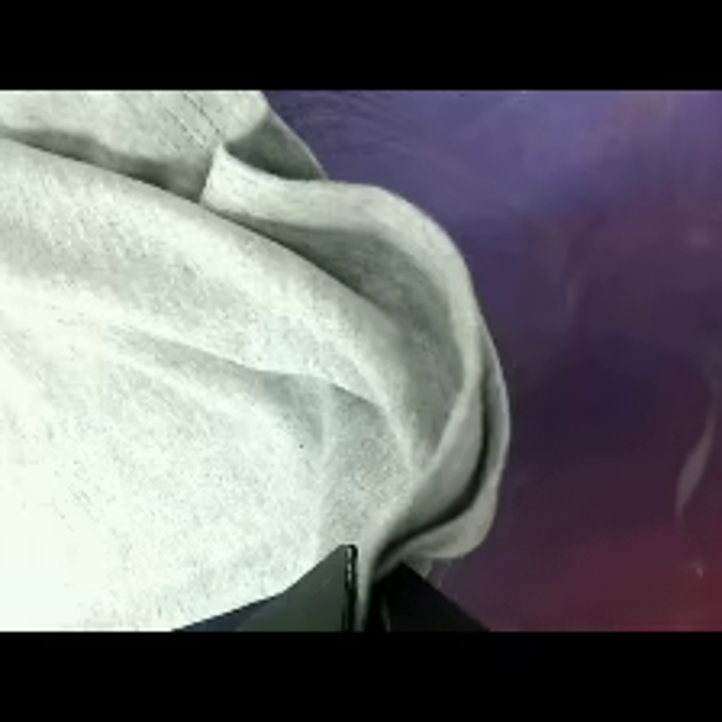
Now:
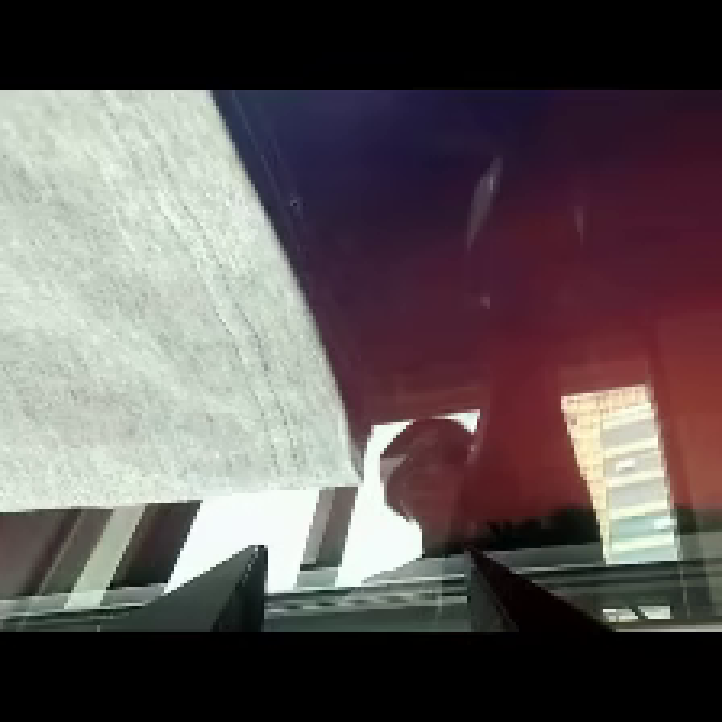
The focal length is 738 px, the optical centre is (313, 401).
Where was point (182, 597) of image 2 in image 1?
on the gripper
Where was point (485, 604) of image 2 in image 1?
on the gripper
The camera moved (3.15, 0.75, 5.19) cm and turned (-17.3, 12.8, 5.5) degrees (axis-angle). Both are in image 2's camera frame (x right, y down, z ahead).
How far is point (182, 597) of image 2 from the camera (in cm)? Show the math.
In image 1: it moves with the camera, so can't triangulate
Depth by eye ≈ 15.1 cm
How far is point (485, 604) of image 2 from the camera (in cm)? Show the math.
In image 1: it moves with the camera, so can't triangulate
Depth by eye ≈ 16.8 cm
